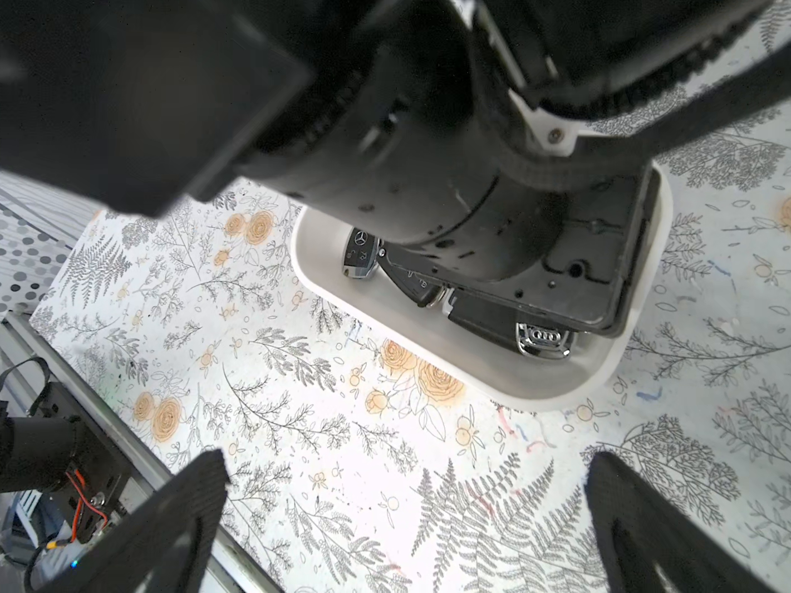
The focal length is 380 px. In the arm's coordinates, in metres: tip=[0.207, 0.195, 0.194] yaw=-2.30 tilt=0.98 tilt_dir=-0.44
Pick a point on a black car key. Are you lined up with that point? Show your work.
Black car key: at (360, 253)
Where the gripper would land if lowered vertically: (514, 463)
Gap right in the image ≈ -0.112 m
Gap up in the image ≈ 0.155 m
Image right, in the arm's axes = (cos(yaw), sin(yaw)) = (cos(-2.30), sin(-2.30)) = (-0.666, -0.746)
Image up, in the arm's axes = (-sin(yaw), cos(yaw)) = (0.746, -0.666)
Move = gap right × image right + gap up × image up = -0.112 × (-0.666, -0.746) + 0.155 × (0.746, -0.666) = (0.190, -0.020) m
Goal = tip + move = (0.207, 0.195) + (0.190, -0.020) = (0.397, 0.175) m
Length of the move = √(0.190² + (-0.020)²) = 0.191 m
Lined up (within 0.02 m)? 0.191 ≥ 0.02, so no
